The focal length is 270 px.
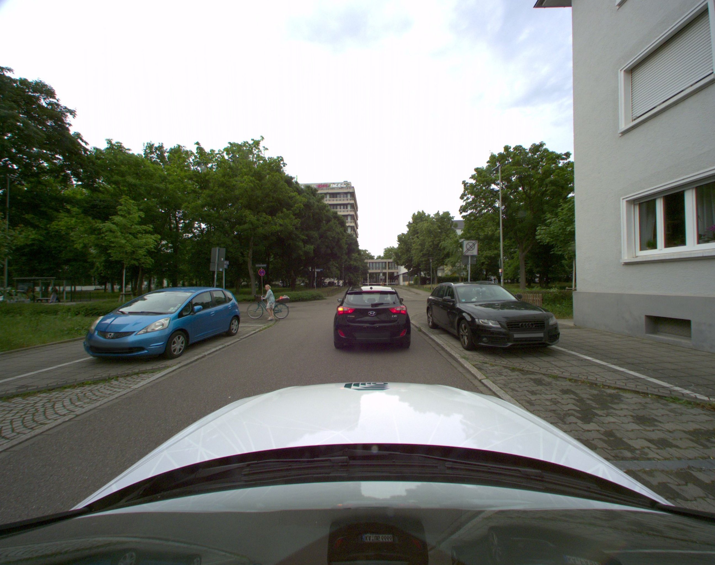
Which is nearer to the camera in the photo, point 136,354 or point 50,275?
point 136,354

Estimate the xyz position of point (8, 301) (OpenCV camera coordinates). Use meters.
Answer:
(-8.82, 0.52, 6.67)

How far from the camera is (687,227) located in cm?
538

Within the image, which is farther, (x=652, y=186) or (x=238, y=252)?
(x=238, y=252)

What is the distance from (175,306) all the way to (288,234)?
20300 mm

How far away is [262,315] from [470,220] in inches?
810

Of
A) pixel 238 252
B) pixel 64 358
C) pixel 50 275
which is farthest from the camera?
pixel 50 275

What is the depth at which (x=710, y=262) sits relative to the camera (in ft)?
16.0

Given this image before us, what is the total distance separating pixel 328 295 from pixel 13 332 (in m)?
23.1

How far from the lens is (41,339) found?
22.2 ft

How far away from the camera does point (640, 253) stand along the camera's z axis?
6.31m

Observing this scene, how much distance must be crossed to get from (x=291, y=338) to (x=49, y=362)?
4.83 metres

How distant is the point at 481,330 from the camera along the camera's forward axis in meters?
5.21

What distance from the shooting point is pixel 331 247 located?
2906 cm

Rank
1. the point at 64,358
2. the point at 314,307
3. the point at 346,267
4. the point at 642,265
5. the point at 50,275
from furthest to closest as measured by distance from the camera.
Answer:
the point at 346,267 → the point at 50,275 → the point at 314,307 → the point at 642,265 → the point at 64,358

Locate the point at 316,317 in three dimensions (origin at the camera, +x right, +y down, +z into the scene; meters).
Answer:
(-2.10, 1.66, 12.11)

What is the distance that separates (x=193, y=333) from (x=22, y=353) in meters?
3.61

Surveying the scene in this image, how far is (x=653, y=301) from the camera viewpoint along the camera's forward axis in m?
5.77

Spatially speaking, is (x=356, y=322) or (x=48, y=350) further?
(x=48, y=350)

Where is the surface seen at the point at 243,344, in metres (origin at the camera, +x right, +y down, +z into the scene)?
(-3.17, 1.68, 7.15)

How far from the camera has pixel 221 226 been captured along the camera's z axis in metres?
23.6

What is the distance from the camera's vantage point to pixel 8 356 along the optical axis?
578cm

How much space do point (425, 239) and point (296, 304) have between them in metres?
27.0
